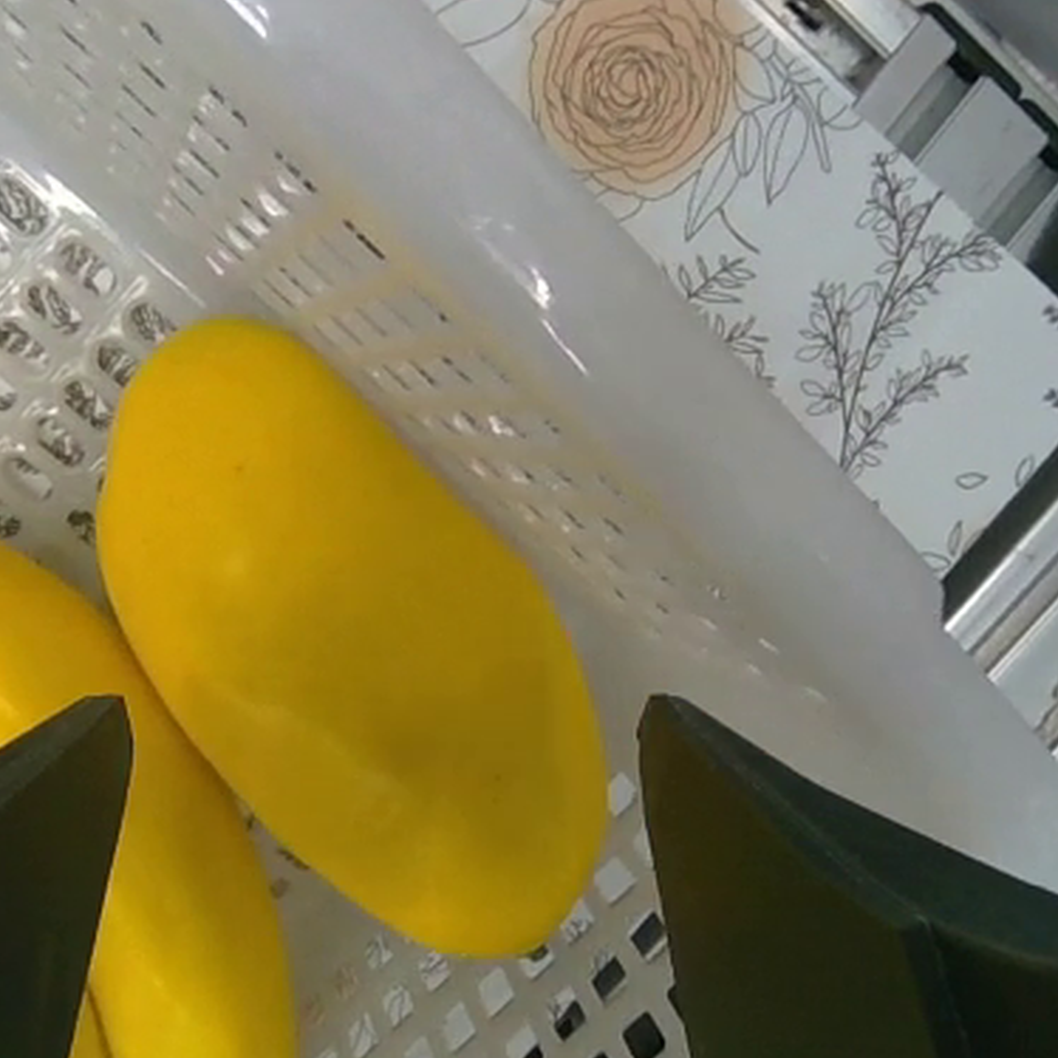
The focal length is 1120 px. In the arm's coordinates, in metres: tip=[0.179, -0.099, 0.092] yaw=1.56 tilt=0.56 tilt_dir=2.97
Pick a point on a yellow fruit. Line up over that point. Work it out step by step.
Yellow fruit: at (355, 652)
Where the gripper would land: (368, 662)
Error right in the picture: about -0.002 m
Error up in the picture: about 0.002 m
Picture right, in the arm's axes = (cos(yaw), sin(yaw)) = (cos(1.56), sin(1.56)) = (0.011, 1.000)
Picture up, in the arm's axes = (-sin(yaw), cos(yaw)) = (-1.000, 0.011)
Move = error right * picture right + error up * picture up = -0.002 * (0.011, 1.000) + 0.002 * (-1.000, 0.011) = (-0.002, -0.002) m
Target = tip + move = (0.179, -0.099) + (-0.002, -0.002) = (0.177, -0.101) m
Length of the move = sqrt((-0.002)^2 + (-0.002)^2) = 0.003 m
Lined up to begin with (within 0.02 m)? 0.003 < 0.02, so yes
